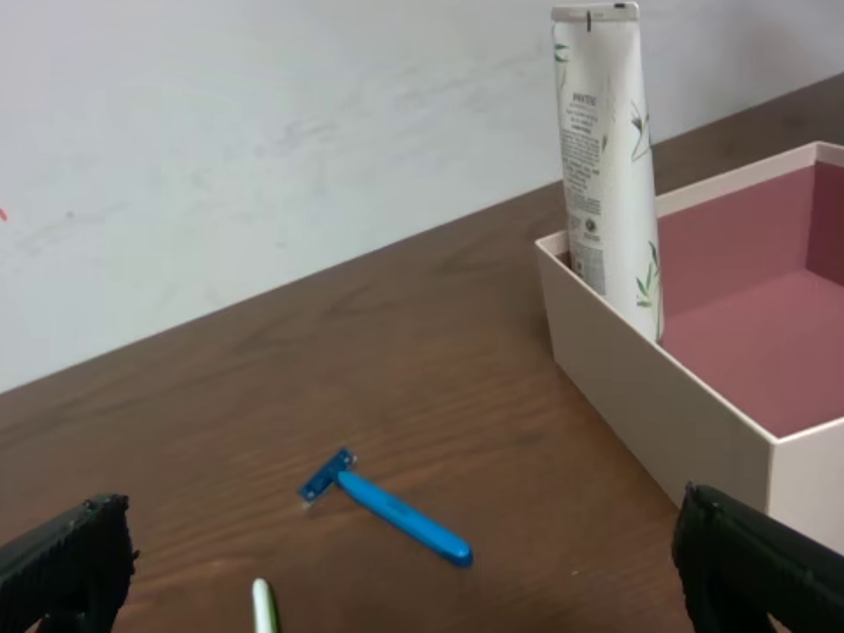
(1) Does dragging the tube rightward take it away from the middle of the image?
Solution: yes
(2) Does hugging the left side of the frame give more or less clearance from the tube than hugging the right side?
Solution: more
